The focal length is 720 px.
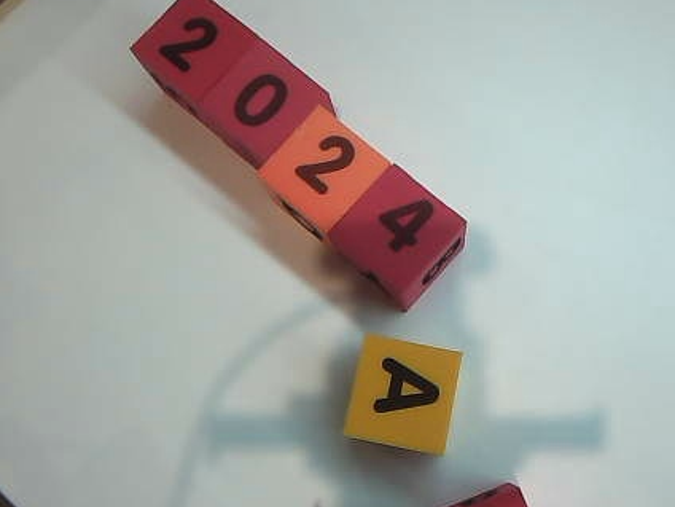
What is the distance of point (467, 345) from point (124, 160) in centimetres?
23.1

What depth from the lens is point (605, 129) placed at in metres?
0.416

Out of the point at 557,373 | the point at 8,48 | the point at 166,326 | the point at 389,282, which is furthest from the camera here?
the point at 8,48

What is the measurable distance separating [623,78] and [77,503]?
0.391 m

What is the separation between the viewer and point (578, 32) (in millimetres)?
433

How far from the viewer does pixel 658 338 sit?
382mm

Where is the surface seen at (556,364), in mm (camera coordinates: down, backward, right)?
(61, -386, 120)

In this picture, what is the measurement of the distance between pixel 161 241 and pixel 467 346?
0.187m

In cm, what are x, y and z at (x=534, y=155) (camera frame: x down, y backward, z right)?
(-5.7, -41.7, 11.5)

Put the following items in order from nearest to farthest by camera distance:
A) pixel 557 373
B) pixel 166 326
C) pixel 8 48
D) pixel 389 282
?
pixel 389 282 → pixel 557 373 → pixel 166 326 → pixel 8 48

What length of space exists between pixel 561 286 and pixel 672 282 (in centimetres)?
6.1

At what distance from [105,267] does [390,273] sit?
0.578 ft

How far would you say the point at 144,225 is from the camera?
0.438 metres

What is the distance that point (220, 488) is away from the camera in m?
0.394

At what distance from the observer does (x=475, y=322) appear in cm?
39.8

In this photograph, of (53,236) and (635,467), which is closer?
(635,467)

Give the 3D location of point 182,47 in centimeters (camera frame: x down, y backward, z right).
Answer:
(-11.1, -40.6, -8.3)

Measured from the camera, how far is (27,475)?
1.342 ft

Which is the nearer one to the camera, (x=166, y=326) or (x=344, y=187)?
(x=344, y=187)

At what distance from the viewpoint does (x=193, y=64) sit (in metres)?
0.403

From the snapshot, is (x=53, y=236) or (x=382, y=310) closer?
(x=382, y=310)

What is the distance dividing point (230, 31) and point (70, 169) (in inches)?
5.20

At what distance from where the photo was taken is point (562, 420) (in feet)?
1.242
